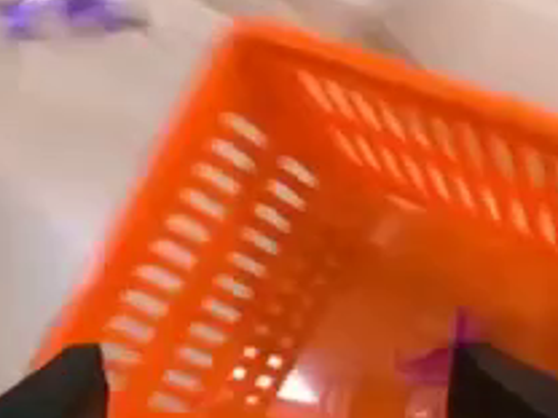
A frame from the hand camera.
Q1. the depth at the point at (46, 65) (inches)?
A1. The camera sees the point at (46, 65) at a depth of 12.2 inches.

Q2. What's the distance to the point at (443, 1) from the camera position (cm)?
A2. Seen from the camera, the point at (443, 1) lies at a depth of 25.0 centimeters.

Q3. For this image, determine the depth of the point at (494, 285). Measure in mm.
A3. Along the camera's viewing axis, the point at (494, 285) is 214 millimeters out.

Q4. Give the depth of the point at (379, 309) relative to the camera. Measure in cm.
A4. The estimated depth of the point at (379, 309) from the camera is 22.4 centimeters.

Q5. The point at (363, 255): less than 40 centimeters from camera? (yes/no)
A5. Yes.

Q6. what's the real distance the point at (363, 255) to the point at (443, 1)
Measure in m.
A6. Straight-line distance, the point at (363, 255) to the point at (443, 1): 0.077 meters.

